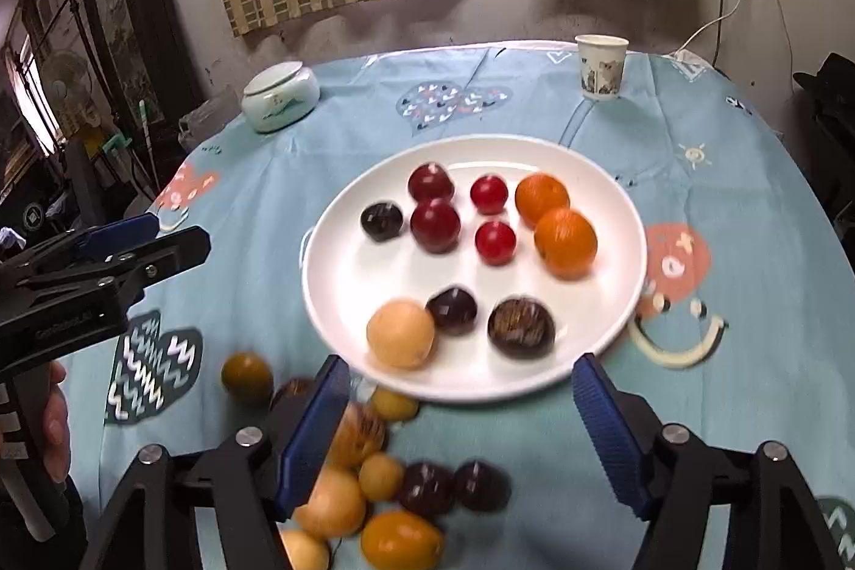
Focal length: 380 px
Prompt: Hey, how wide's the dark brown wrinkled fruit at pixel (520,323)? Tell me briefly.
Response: 41 mm, roughly.

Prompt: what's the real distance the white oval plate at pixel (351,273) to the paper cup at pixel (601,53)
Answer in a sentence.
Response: My estimate is 393 mm.

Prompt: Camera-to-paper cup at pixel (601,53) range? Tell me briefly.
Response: 395 mm from the camera.

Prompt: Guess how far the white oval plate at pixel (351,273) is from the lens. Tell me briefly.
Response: Roughly 291 mm.

